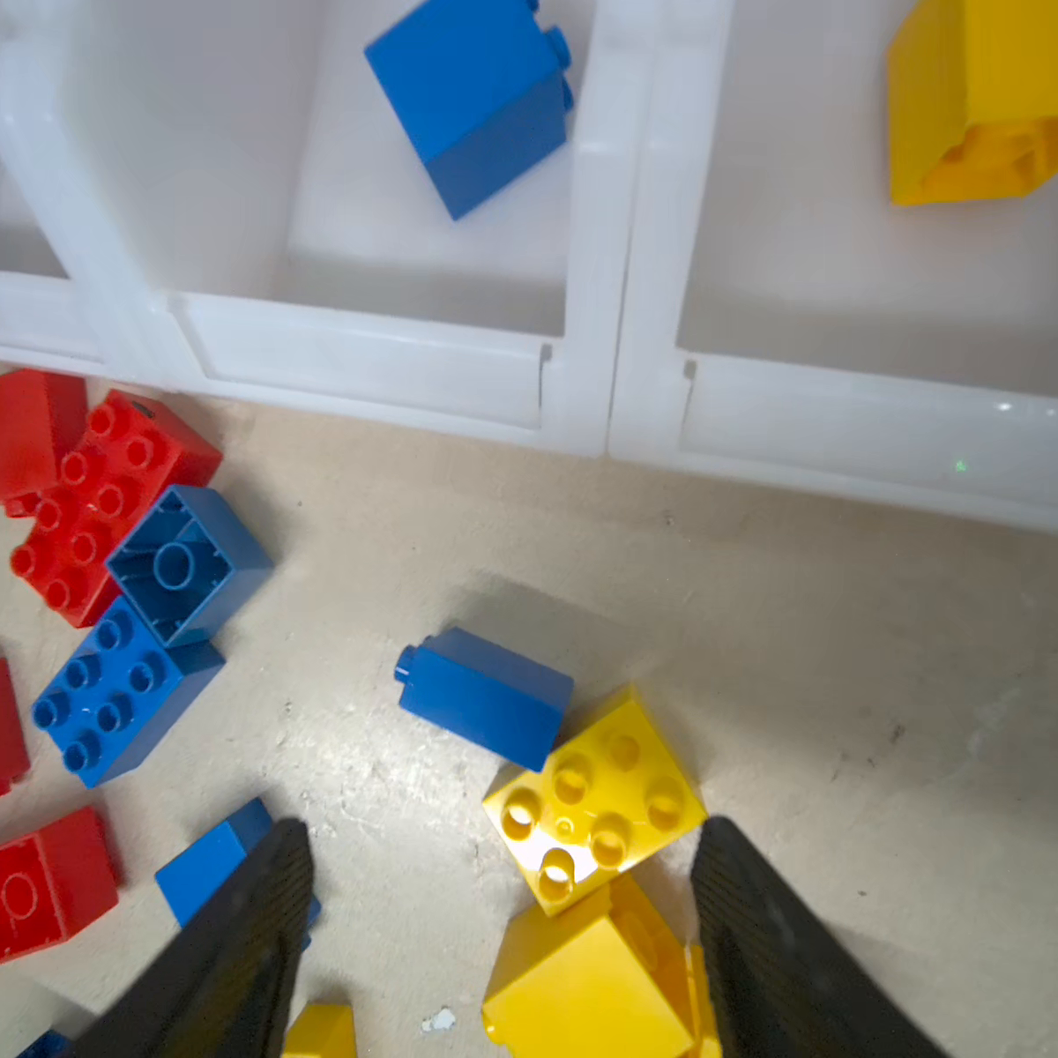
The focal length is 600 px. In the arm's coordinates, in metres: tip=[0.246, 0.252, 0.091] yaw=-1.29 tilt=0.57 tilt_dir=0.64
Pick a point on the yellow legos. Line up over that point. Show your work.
Yellow legos: at (592, 807)
Where the gripper would land: (542, 762)
Error right in the picture ≈ 0.011 m
Error up in the picture ≈ -0.013 m
Picture right, in the arm's axes = (cos(yaw), sin(yaw)) = (cos(-1.29), sin(-1.29)) = (0.277, -0.961)
Picture up, in the arm's axes = (-sin(yaw), cos(yaw)) = (0.961, 0.277)
Move = error right × picture right + error up × picture up = 0.011 × (0.277, -0.961) + (-0.013) × (0.961, 0.277) = (-0.009, -0.014) m
Target = tip + move = (0.246, 0.252) + (-0.009, -0.014) = (0.237, 0.238) m
Length of the move = √((-0.009)² + (-0.014)²) = 0.017 m
Lined up before moving (within 0.02 m)? 0.017 < 0.02, so yes
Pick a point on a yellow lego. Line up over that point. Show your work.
Yellow lego: at (1013, 90)
Where the gripper would land: (542, 762)
Error right in the picture ≈ 0.097 m
Error up in the picture ≈ 0.132 m
Picture right, in the arm's axes = (cos(yaw), sin(yaw)) = (cos(-1.29), sin(-1.29)) = (0.277, -0.961)
Picture up, in the arm's axes = (-sin(yaw), cos(yaw)) = (0.961, 0.277)
Move = error right × picture right + error up × picture up = 0.097 × (0.277, -0.961) + 0.132 × (0.961, 0.277) = (0.154, -0.057) m
Target = tip + move = (0.246, 0.252) + (0.154, -0.057) = (0.400, 0.195) m
Length of the move = √(0.154² + (-0.057)²) = 0.164 m
Lined up before moving (within 0.02 m)? 0.164 ≥ 0.02, so no
